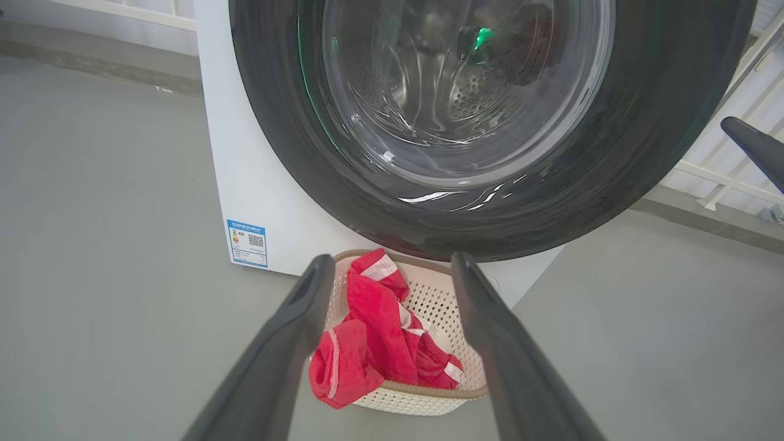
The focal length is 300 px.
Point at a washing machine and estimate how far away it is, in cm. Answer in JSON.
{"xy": [437, 127], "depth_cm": 42.9}
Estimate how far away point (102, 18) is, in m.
1.12
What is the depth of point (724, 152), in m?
1.25
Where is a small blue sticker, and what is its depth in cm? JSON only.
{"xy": [246, 234], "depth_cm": 56.0}
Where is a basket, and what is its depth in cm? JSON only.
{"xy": [401, 399], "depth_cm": 40.6}
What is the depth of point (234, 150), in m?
0.45
